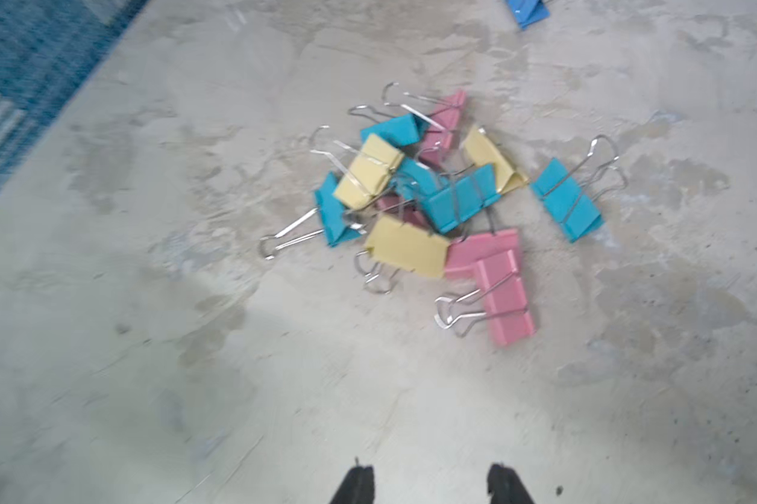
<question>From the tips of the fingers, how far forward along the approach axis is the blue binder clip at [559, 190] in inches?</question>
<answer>around 8.2 inches</answer>
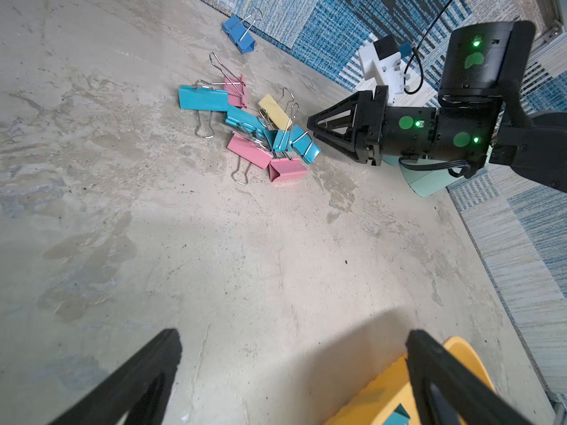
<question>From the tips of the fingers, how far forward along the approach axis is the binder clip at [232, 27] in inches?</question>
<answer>around 14.8 inches</answer>
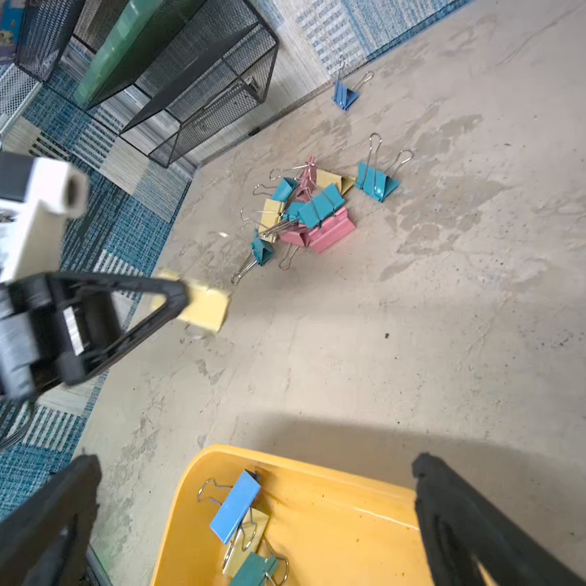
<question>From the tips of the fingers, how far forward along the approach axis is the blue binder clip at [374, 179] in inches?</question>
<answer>around 11.9 inches</answer>
